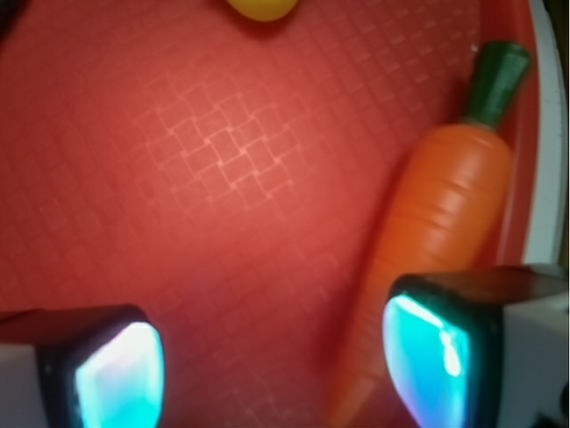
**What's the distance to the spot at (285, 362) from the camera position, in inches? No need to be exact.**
4 inches

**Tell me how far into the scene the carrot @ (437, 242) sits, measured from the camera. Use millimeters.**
95 millimeters

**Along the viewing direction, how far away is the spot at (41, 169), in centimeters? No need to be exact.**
9 centimeters

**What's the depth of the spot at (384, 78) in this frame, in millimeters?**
114 millimeters

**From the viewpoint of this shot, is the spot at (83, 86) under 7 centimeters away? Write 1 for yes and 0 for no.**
0

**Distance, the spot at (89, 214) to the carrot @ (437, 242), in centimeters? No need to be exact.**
12 centimeters

